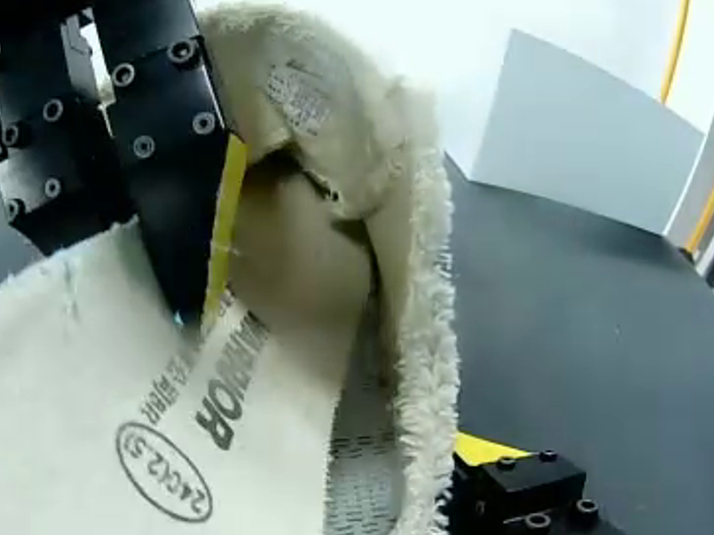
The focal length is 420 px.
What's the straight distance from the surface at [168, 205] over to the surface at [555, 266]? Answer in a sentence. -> The surface at [168, 205] and the surface at [555, 266] sit about 26.1cm from each other.
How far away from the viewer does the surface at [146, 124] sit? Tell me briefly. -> The surface at [146, 124] lies at roughly 6.3cm from the camera.
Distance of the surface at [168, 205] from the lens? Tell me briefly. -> From the lens, the surface at [168, 205] is about 6.6cm away.
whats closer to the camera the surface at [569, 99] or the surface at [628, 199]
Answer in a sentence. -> Between the surface at [569, 99] and the surface at [628, 199], the one closer to the camera is the surface at [569, 99].
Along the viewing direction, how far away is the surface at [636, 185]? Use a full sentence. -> The distance from the camera to the surface at [636, 185] comes out to 36.7cm.
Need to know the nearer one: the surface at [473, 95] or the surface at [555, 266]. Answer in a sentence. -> Comparing the surface at [473, 95] with the surface at [555, 266], the nearer to the camera is the surface at [555, 266].
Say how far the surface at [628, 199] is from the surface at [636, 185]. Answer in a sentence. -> The segment joining the surface at [628, 199] and the surface at [636, 185] has a length of 1.8cm.
